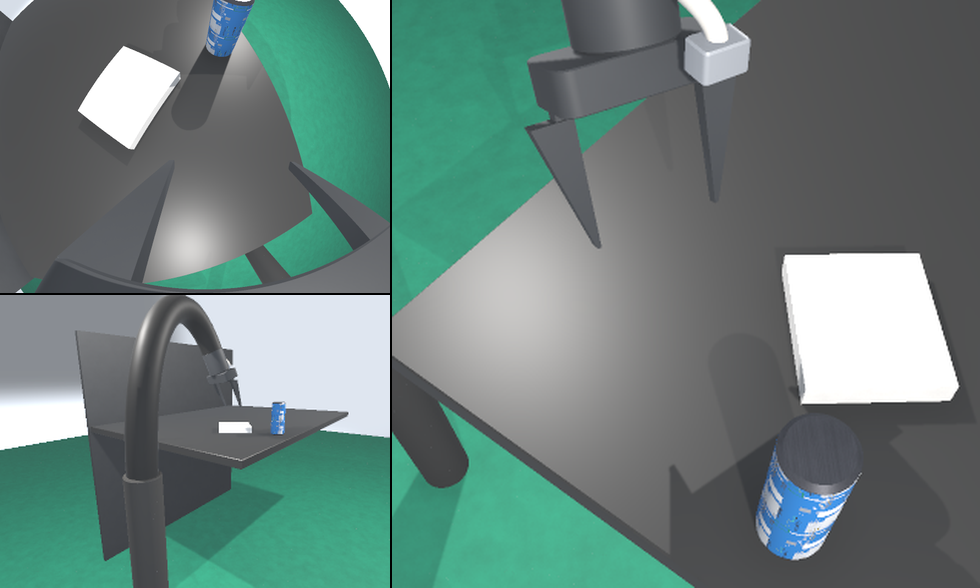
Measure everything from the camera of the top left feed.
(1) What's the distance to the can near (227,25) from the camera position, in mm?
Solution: 174
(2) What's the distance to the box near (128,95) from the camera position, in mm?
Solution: 227
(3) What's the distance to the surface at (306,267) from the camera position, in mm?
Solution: 1072
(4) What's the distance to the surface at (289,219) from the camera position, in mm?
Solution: 255
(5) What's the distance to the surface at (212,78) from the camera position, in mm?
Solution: 260
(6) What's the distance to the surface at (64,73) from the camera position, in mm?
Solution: 248
